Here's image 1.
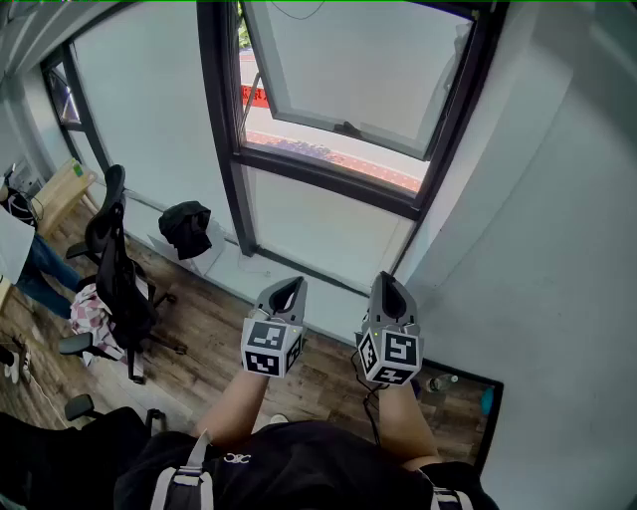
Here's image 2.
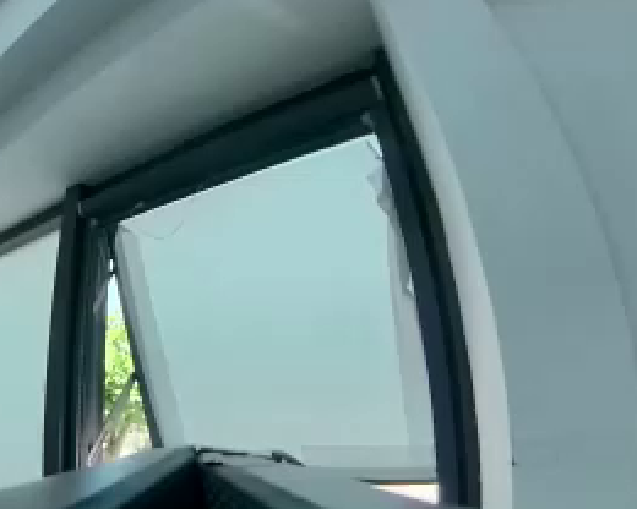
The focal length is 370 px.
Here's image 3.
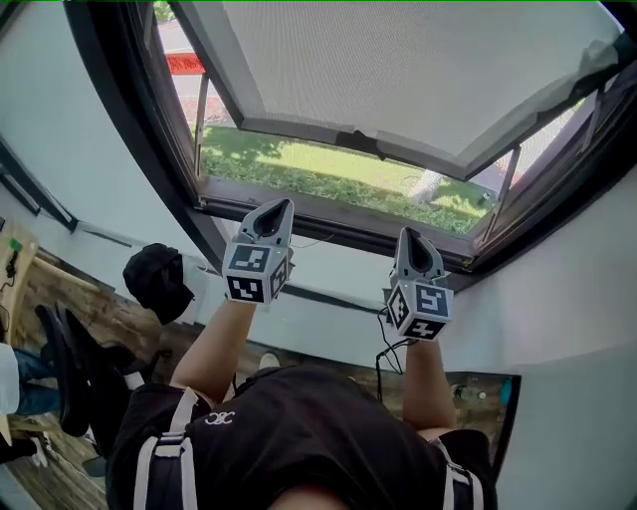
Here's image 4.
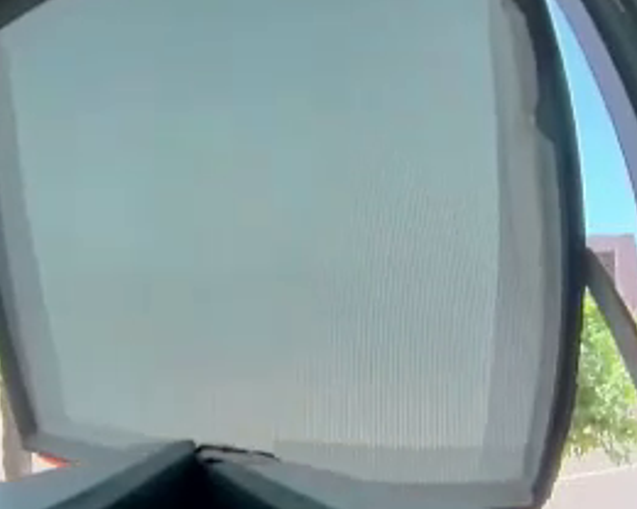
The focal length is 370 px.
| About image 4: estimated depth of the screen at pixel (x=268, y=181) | 418 mm. |
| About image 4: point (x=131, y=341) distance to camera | 461 mm. |
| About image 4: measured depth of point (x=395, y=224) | 411 mm. |
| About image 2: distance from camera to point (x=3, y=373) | 1078 mm. |
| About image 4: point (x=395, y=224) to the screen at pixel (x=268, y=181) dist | 147 mm. |
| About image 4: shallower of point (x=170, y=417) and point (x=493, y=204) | Point (x=493, y=204). |
